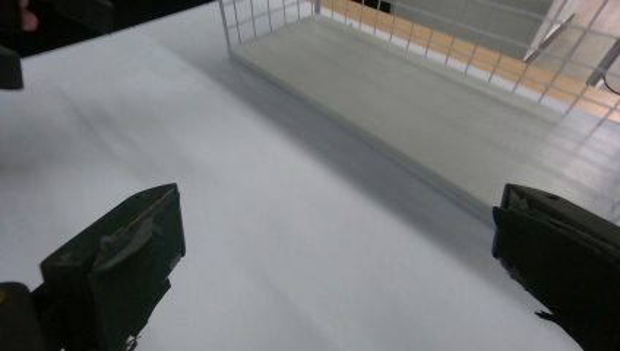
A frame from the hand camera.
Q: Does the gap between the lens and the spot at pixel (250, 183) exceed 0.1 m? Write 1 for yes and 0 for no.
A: 1
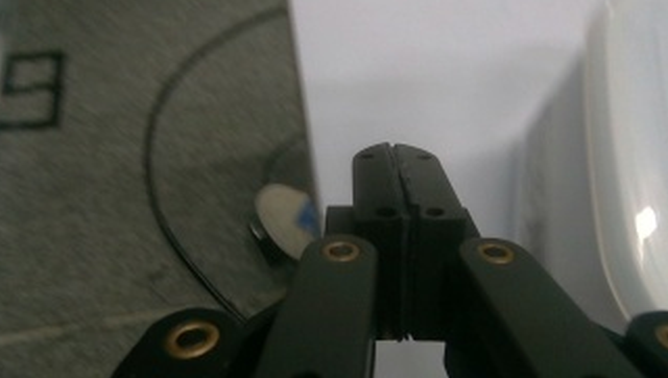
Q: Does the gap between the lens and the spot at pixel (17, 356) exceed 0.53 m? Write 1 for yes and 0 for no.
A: 1
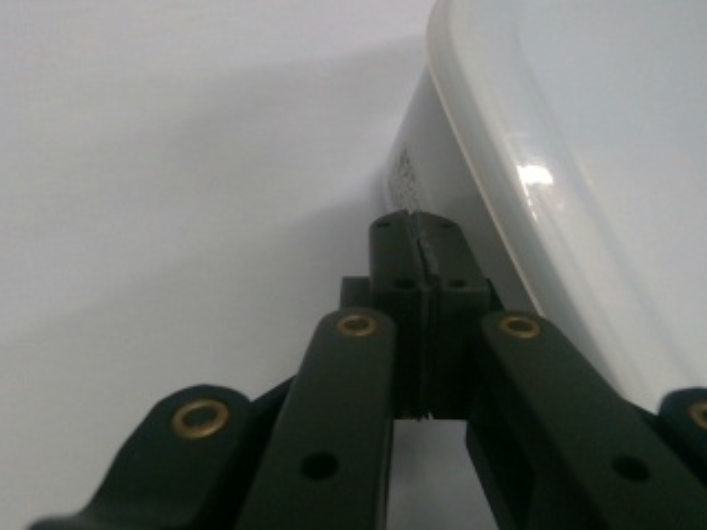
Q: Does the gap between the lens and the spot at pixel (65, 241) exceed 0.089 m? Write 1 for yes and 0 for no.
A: 1
